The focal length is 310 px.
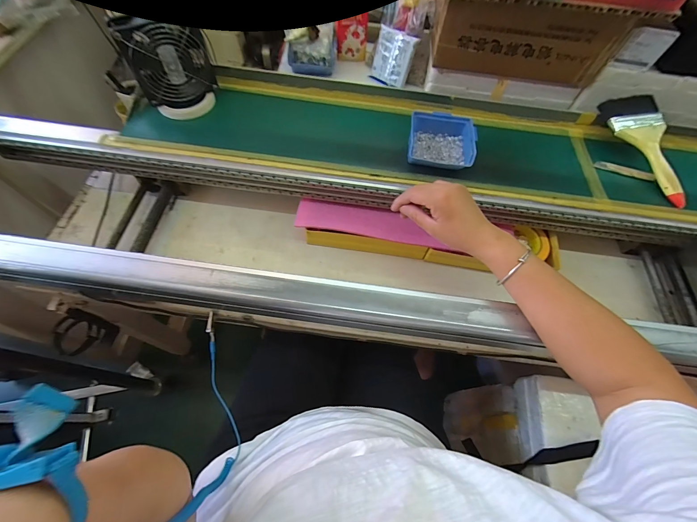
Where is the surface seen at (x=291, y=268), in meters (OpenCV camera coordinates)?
(-0.102, 0.013, 0.547)

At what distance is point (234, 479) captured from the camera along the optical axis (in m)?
0.378

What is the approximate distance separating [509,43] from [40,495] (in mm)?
799

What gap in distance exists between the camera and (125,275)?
41.1 centimetres

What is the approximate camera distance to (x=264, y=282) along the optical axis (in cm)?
40.9

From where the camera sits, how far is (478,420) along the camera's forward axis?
77.1 centimetres

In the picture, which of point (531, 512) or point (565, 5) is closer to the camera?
point (531, 512)

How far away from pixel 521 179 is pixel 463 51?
0.906 ft

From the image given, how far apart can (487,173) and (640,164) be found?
0.292 metres

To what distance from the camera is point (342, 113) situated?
2.012 feet

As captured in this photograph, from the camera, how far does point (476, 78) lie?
25.28 inches

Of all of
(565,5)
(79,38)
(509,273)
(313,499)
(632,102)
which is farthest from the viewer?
(79,38)

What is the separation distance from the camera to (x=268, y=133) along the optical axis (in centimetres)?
63.2

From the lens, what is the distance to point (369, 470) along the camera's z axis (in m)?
0.292

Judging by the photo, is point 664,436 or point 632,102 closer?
point 664,436

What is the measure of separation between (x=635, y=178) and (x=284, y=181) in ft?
2.096

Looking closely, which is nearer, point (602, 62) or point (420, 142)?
point (420, 142)

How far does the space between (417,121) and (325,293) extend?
0.349 m

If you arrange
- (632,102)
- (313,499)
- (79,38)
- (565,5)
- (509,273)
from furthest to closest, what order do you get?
(79,38) → (632,102) → (565,5) → (509,273) → (313,499)

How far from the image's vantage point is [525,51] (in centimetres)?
58.7

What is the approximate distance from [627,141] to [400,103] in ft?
1.397

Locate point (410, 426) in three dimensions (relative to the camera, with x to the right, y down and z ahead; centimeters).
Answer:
(9.3, 24.8, 45.9)

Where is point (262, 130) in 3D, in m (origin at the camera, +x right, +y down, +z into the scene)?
(-0.176, -0.268, 0.629)
